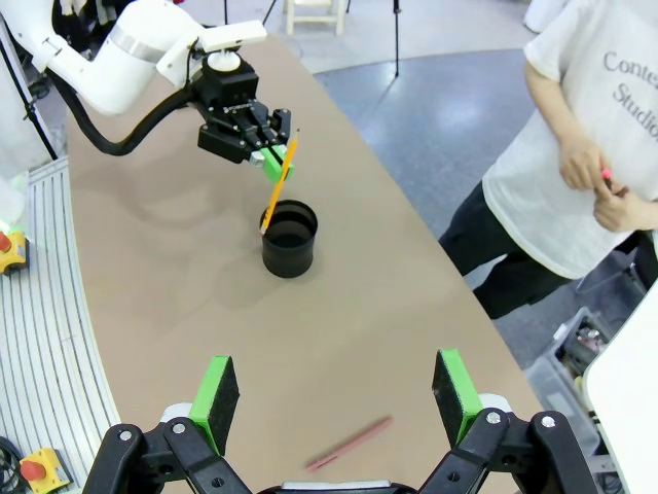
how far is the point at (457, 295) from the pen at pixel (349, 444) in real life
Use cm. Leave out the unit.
29.9
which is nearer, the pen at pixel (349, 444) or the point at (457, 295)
pen at pixel (349, 444)
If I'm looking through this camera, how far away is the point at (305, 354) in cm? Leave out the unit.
53.7
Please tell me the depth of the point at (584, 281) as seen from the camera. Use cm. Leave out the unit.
178.3
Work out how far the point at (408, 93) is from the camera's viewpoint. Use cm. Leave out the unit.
234.1
